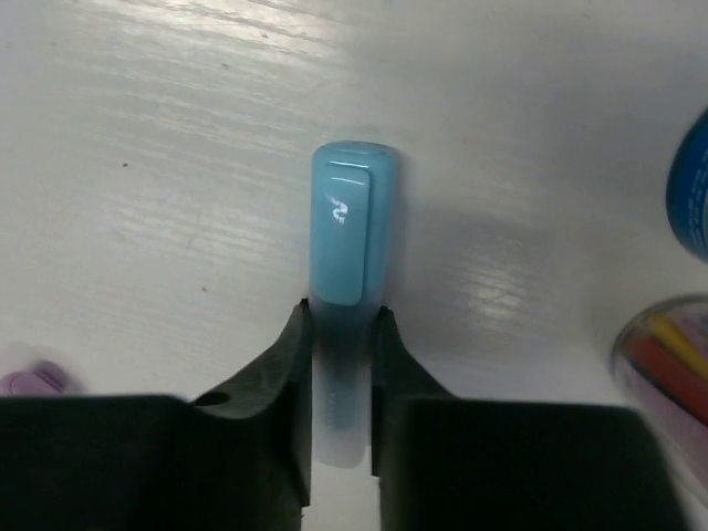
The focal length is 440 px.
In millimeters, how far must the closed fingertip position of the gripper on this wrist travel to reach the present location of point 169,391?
78

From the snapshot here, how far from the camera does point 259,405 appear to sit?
0.07 metres

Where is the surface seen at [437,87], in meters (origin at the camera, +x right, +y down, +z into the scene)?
(0.020, -0.048, 0.119)

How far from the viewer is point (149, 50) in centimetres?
11.8

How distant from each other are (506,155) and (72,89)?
0.13 meters

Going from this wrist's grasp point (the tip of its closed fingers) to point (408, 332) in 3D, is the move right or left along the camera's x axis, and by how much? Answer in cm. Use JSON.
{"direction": "right", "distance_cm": 2.1}

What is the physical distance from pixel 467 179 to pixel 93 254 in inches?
4.90

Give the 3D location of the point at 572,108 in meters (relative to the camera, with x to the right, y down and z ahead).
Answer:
(0.058, -0.043, 0.120)

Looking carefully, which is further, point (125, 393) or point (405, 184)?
point (125, 393)

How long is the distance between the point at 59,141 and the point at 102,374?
8.8cm

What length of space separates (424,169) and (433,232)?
2.0cm

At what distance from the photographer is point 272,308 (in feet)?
0.49

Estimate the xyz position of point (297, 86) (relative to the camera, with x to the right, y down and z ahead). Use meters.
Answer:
(-0.019, -0.049, 0.120)

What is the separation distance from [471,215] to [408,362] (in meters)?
0.06

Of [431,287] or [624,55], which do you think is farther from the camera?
[431,287]

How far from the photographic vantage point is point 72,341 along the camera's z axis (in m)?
0.16

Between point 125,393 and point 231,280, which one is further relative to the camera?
point 125,393

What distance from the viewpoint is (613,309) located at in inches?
5.67

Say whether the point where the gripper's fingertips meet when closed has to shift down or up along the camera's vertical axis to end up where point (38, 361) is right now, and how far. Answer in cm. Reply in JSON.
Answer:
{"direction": "down", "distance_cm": 1.9}

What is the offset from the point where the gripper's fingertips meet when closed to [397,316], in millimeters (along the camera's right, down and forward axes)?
(17, 0, 0)

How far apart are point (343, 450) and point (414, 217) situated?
0.301 ft

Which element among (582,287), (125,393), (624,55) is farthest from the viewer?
(125,393)

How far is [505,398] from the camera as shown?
0.529ft

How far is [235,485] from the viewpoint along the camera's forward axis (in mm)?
62

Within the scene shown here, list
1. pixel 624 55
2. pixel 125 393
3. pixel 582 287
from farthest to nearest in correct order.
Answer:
pixel 125 393
pixel 582 287
pixel 624 55

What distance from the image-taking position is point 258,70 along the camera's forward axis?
119 millimetres

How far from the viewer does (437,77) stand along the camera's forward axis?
0.387 ft
